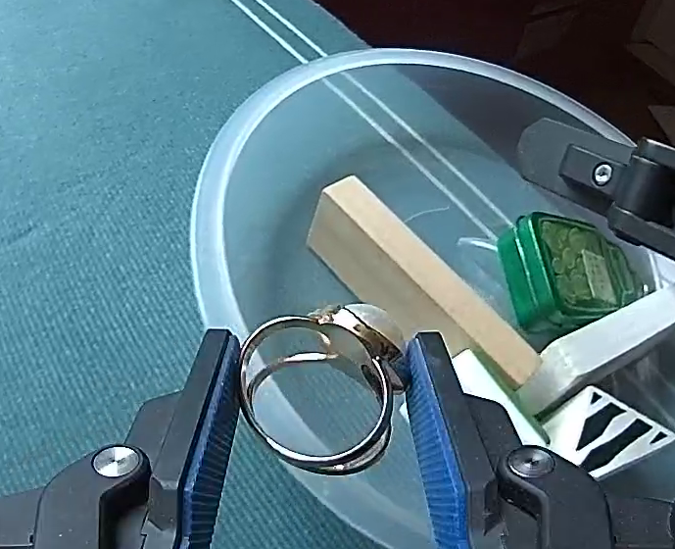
which of the wooden block near x=415, y=279 and point x=162, y=54 does the camera see from farther away
Tell me briefly.
=> Point x=162, y=54 lies farther out.
How much distance lies between the wooden block near x=415, y=279 and point x=536, y=499, point to point (centimetres)? Tell me briefly.
=> Looks like 10.7 cm.
Figure out the depth difference between point x=16, y=447 and the closer point x=40, y=538
(in centimetres) Tell me briefly.
=> Roughly 8.4 cm.
Find the distance between point x=234, y=494 and the camera. (in centimetres) Tell me briefly.
=> It's 16.1 cm away.
